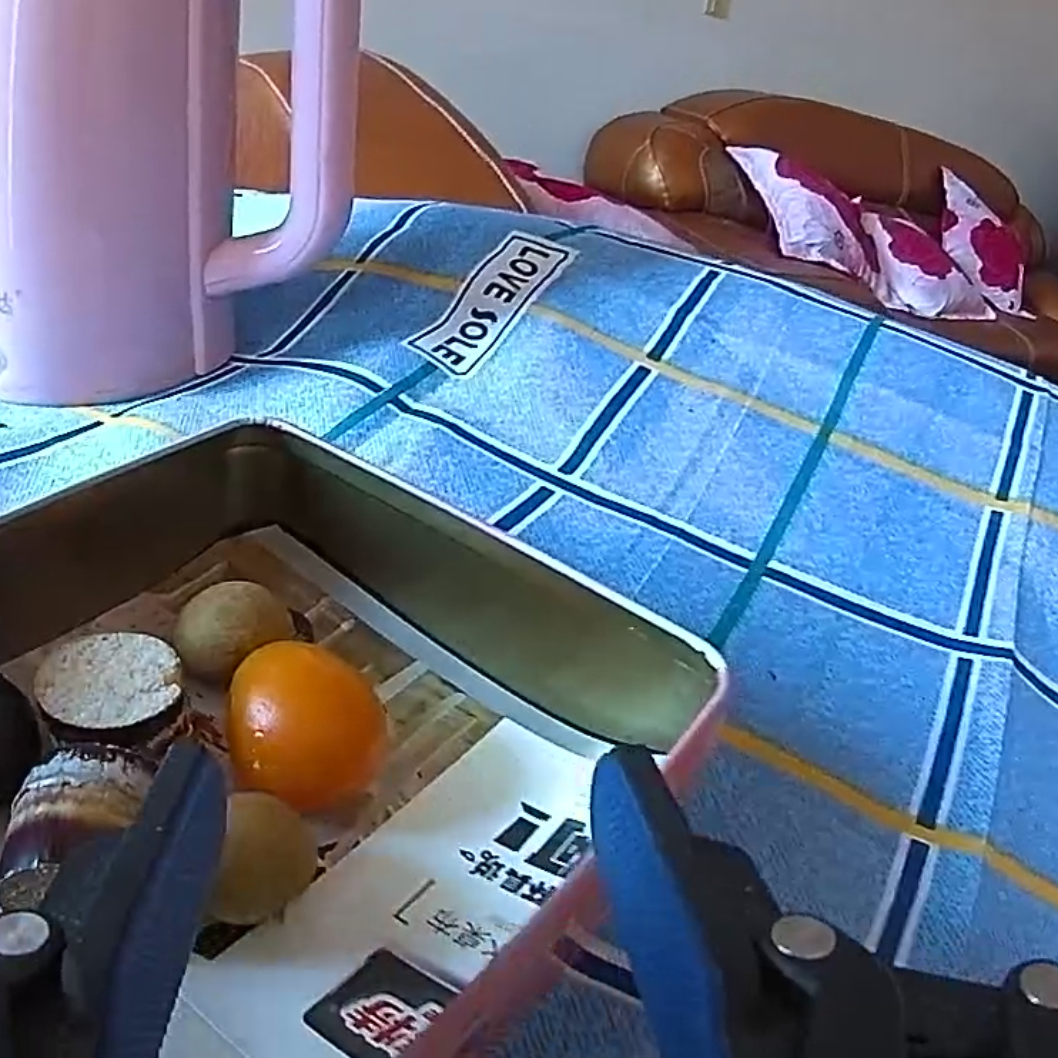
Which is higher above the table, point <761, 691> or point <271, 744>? point <271, 744>
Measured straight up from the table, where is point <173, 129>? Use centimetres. ~10.2cm
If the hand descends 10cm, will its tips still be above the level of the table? no
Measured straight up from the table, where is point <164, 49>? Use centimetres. ~13.5cm
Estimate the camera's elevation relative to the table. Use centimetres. ~15.8cm
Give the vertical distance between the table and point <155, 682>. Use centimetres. ~2.9cm
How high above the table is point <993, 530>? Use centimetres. ~2.0cm
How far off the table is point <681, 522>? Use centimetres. ~0.0cm
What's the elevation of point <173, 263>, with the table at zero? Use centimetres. ~4.7cm
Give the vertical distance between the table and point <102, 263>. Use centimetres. ~5.2cm
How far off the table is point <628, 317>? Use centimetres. ~3.3cm
